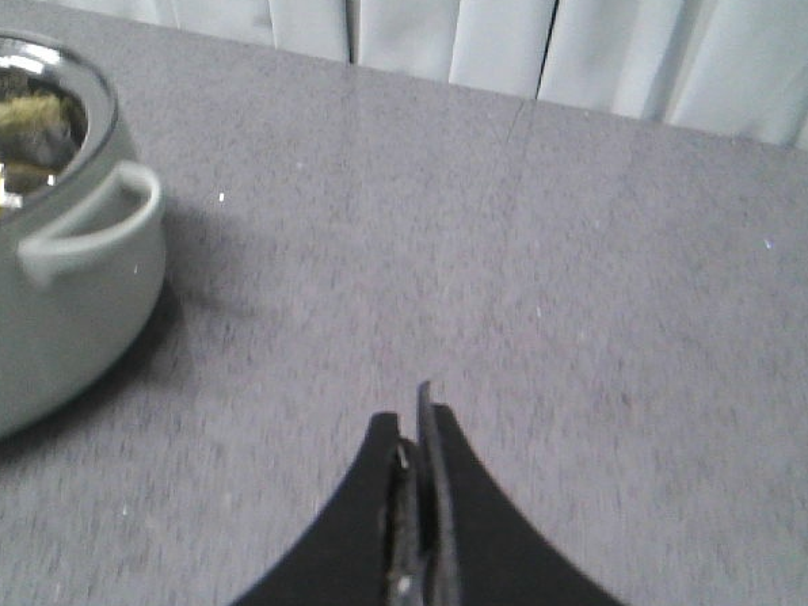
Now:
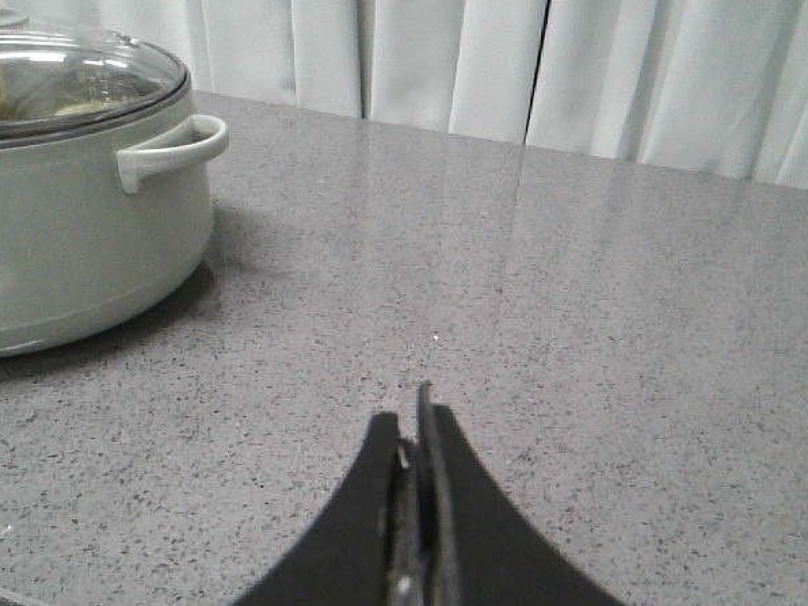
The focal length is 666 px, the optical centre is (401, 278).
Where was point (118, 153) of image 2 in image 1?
[23, 252]
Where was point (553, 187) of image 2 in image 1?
[567, 166]
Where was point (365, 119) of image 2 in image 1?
[353, 65]
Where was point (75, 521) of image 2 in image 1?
out of view
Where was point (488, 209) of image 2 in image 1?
[491, 203]
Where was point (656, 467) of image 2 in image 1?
[669, 604]
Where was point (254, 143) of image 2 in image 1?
[224, 105]
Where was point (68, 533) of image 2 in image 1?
out of view
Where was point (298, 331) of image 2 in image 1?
[266, 404]
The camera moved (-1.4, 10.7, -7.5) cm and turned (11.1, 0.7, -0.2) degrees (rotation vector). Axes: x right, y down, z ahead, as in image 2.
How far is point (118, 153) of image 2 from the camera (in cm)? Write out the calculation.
Same point in image 1: (23, 252)
Lens distortion: small
With the camera's turn undone = (23, 252) rotated by (-11.1, -0.7, 0.2) degrees = (8, 381)
Disparity in y = 381 − 153 = 228 px
Pixels from centre = 381 − 278 = 103 px
Depth = (focal length × move down − pixels from centre × move ahead) ÷ disparity = (666 × 10.7 − 103 × (-7.5)) ÷ 228 = (7126.2 − (-772.5)) ÷ 228 = 7898.7 ÷ 228 = 34.6 cm
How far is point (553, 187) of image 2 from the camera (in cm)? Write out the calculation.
Same point in image 1: (567, 166)
Lens distortion: small
With the camera's turn undone = (567, 166) rotated by (-11.1, -0.7, 0.2) degrees = (556, 297)
Disparity in y = 297 − 187 = 110 px
Pixels from centre = 297 − 278 = 19 px
Depth = (focal length × move down − pixels from centre × move ahead) ÷ disparity = (666 × 10.7 − 19 × (-7.5)) ÷ 110 = (7126.2 − (-142.5)) ÷ 110 = 7268.7 ÷ 110 = 66.1 cm
